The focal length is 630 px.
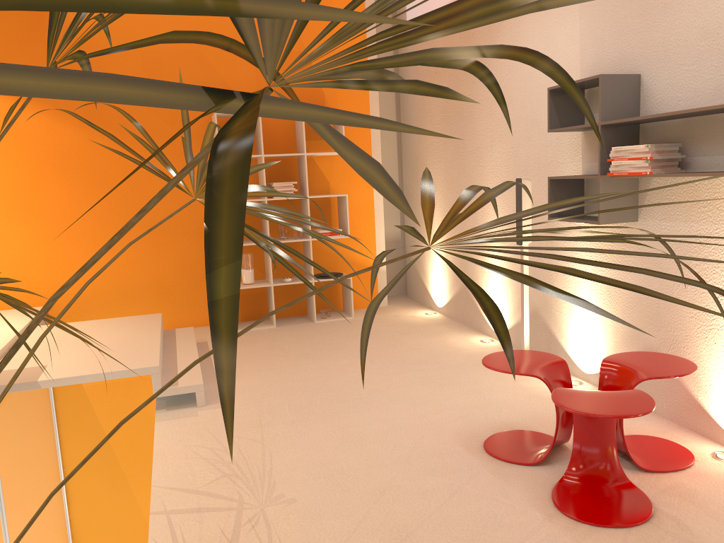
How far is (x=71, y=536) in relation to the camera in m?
6.02

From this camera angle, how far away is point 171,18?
5698 mm

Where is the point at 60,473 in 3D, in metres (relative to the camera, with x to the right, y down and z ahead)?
(-2.83, 1.90, 5.89)

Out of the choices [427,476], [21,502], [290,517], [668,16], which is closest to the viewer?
[290,517]

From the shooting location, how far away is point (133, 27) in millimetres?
5617

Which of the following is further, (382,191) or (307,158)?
(307,158)

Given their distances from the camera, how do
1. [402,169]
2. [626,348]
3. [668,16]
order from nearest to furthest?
[668,16], [626,348], [402,169]

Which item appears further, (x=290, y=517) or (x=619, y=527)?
(x=290, y=517)

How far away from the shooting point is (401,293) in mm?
7254

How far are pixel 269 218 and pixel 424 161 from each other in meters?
4.72

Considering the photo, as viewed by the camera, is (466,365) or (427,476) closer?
(427,476)

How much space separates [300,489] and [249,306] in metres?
3.59

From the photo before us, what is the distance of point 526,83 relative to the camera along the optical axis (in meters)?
4.40

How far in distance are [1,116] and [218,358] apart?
6129mm

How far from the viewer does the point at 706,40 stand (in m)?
2.93

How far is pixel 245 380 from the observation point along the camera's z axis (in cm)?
442

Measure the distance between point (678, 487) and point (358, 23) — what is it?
281cm

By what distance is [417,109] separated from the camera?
20.7 ft

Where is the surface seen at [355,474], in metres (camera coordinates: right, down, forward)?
(-0.03, 0.95, 2.94)

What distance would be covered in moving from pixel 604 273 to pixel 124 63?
4.46m

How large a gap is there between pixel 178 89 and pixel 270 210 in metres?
1.49

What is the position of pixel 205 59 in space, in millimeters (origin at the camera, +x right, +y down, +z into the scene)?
(-1455, -1968, 5827)

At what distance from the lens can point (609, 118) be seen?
333 cm
